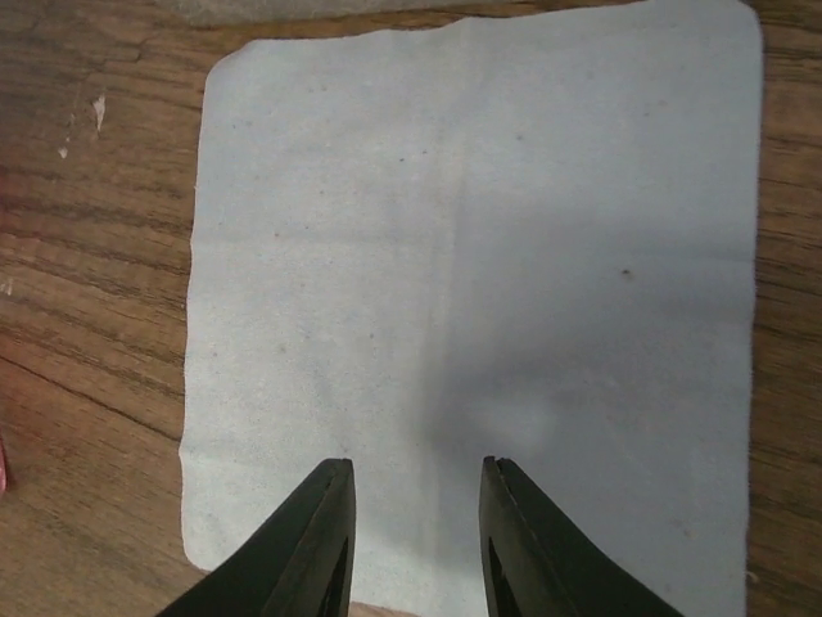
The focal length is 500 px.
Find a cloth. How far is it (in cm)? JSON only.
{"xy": [475, 230], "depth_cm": 11.7}
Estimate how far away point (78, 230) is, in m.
0.152
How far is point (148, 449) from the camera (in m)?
0.141
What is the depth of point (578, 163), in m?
0.111
